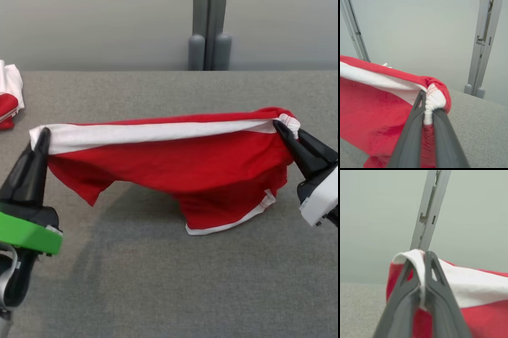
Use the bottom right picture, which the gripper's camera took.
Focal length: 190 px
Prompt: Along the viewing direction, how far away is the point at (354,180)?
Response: 56.8 cm

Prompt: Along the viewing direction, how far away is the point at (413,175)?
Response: 61.6 cm

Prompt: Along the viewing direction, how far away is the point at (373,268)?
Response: 71.9 cm

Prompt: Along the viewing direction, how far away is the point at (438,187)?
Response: 66.2 cm

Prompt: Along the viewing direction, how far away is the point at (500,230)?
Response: 82.4 cm

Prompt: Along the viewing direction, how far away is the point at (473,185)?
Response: 69.8 cm

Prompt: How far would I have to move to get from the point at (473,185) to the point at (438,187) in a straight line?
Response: 14.0 cm

